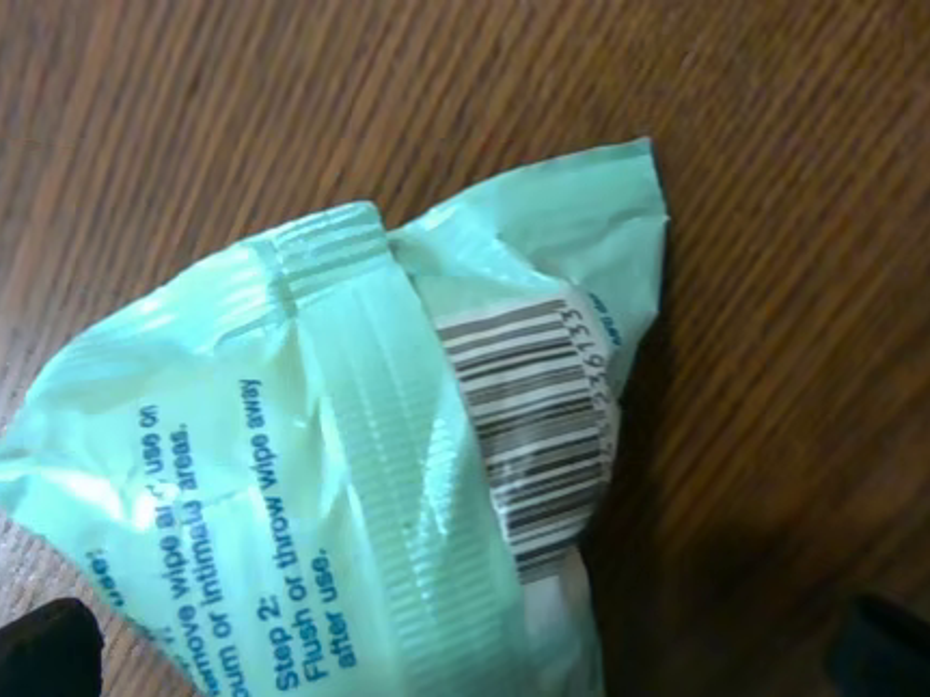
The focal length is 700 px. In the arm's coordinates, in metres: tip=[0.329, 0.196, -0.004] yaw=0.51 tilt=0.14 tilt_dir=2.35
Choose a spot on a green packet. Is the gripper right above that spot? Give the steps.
Green packet: at (305, 452)
Where the gripper would land: (486, 608)
Offset right in the image ≈ -0.013 m
Offset up in the image ≈ 0.040 m
Image right, in the arm's axes = (cos(yaw), sin(yaw)) = (cos(0.51), sin(0.51)) = (0.873, 0.488)
Image up, in the arm's axes = (-sin(yaw), cos(yaw)) = (-0.488, 0.873)
Move = offset right × image right + offset up × image up = -0.013 × (0.873, 0.488) + 0.040 × (-0.488, 0.873) = (-0.031, 0.029) m
New position = tip + move = (0.329, 0.196) + (-0.031, 0.029) = (0.298, 0.225) m
Distance to move = √((-0.031)² + 0.029²) = 0.042 m
Lined up (within 0.02 m)? 0.042 ≥ 0.02, so no
